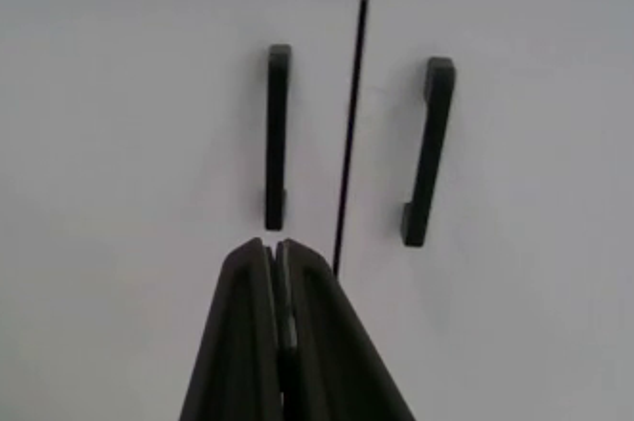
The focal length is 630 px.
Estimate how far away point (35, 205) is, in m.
0.40
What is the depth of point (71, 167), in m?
0.39
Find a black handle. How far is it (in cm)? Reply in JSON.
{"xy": [439, 67], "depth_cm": 30.0}
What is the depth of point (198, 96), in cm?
34.9
